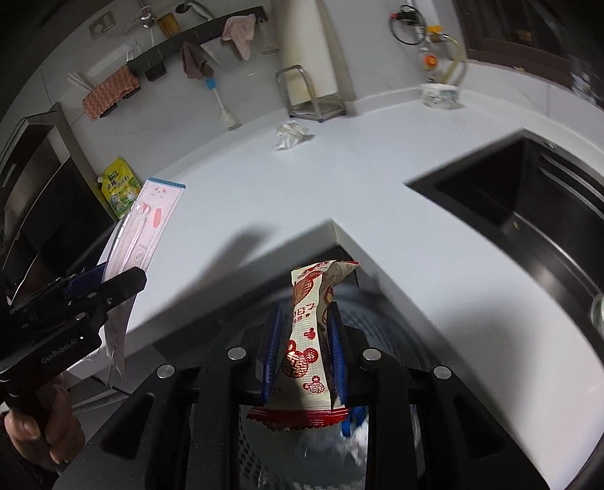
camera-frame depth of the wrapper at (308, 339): 3.7 inches
